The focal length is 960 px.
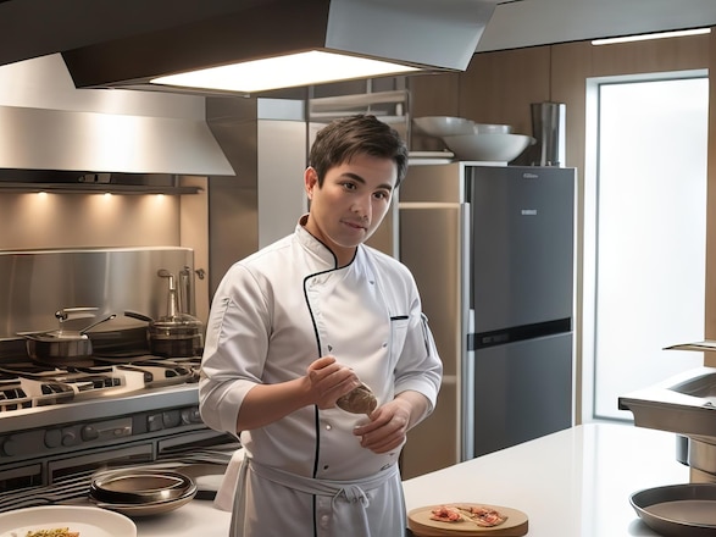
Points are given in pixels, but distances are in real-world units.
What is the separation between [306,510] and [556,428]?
320 centimetres

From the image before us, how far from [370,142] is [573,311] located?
3265 mm

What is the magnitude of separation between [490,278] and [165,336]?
4.71ft

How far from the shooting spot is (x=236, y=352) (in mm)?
1648

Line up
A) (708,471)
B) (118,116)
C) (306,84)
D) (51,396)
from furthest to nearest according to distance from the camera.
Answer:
1. (118,116)
2. (51,396)
3. (708,471)
4. (306,84)

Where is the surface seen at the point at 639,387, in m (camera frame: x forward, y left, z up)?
(4.80, -1.40, -0.59)

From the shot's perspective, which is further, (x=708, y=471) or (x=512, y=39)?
(x=512, y=39)

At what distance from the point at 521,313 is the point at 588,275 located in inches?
26.6

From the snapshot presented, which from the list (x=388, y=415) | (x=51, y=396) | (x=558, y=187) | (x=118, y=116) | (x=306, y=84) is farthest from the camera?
(x=558, y=187)

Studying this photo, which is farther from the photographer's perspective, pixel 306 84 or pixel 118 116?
pixel 118 116

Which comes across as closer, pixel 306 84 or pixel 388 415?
pixel 306 84

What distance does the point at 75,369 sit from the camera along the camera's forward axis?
11.1ft

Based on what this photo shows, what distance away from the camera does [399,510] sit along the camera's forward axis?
1.81 meters

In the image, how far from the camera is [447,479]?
2259 millimetres

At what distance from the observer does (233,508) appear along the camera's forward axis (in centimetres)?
179

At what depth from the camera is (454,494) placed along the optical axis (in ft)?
6.92

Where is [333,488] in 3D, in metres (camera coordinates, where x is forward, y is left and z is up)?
(1.70, 0.04, -0.39)

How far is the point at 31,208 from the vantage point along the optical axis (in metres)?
3.59

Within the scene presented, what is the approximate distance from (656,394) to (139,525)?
1.11 metres

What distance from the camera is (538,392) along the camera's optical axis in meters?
4.54

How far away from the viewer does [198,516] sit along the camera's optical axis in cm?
195

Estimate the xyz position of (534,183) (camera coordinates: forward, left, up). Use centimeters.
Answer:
(440, -81, 39)

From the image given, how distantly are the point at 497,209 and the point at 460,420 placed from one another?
933 millimetres
